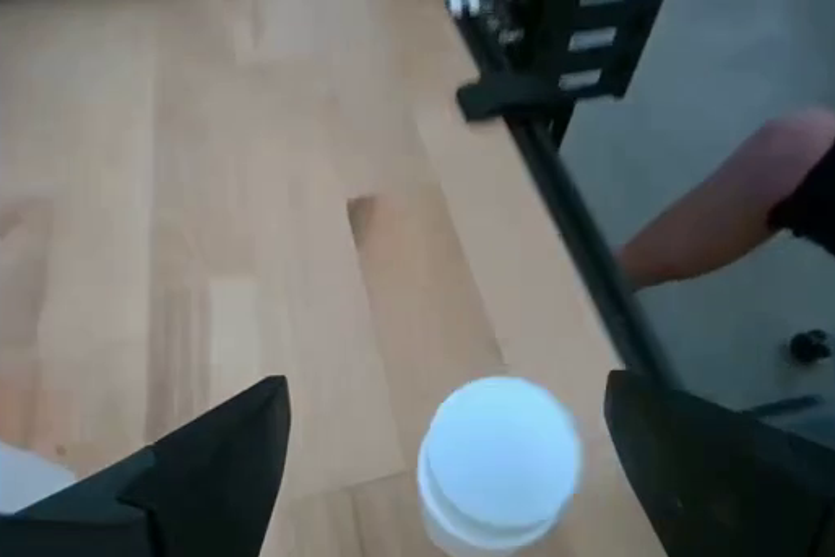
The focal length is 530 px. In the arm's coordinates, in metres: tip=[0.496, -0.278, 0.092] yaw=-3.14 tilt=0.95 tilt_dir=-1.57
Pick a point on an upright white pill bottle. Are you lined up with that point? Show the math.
Upright white pill bottle: at (497, 463)
Going straight down, the gripper lands at: (438, 422)
Error right in the image ≈ 0.013 m
Error up in the image ≈ -0.010 m
Image right, in the arm's axes = (cos(yaw), sin(yaw)) = (cos(-3.14), sin(-3.14)) = (-1.000, -0.002)
Image up, in the arm's axes = (-sin(yaw), cos(yaw)) = (0.002, -1.000)
Move = error right * image right + error up * image up = 0.013 * (-1.000, -0.002) + (-0.010) * (0.002, -1.000) = (-0.013, 0.010) m
Goal = tip + move = (0.496, -0.278) + (-0.013, 0.010) = (0.483, -0.268) m
Length of the move = sqrt((-0.013)^2 + 0.010^2) = 0.016 m
Lined up (within 0.02 m)? 0.016 < 0.02, so yes
